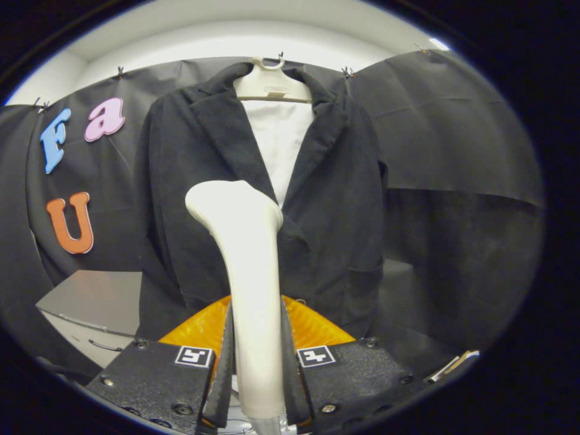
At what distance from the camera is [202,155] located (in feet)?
0.720

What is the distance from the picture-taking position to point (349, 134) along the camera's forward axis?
0.292 m

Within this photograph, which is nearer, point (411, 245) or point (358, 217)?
point (358, 217)

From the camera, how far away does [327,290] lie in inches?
11.52

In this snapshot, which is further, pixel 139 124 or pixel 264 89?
pixel 139 124

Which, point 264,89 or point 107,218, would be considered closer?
point 264,89

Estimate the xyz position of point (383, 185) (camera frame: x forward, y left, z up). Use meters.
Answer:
(0.334, -0.179, 0.069)

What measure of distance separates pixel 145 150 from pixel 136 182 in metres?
0.059

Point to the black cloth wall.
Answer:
[447, 133]

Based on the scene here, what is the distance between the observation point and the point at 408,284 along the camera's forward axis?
789 millimetres

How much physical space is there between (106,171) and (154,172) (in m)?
0.554

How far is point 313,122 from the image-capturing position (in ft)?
0.856

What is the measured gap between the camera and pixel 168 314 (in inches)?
9.78

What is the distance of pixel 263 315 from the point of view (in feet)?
0.345

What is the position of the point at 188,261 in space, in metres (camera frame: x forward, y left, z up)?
(0.212, 0.123, -0.063)

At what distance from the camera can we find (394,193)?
84.9 cm

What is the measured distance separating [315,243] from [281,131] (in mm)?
198

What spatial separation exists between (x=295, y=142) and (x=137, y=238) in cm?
31.0
